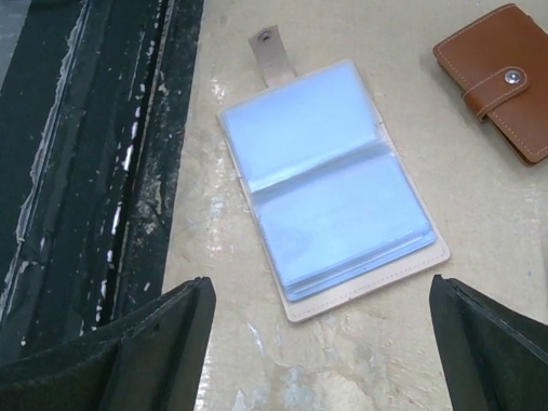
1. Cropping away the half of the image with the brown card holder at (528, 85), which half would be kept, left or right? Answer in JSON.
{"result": "left"}
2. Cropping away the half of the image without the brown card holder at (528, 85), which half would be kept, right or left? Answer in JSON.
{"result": "right"}
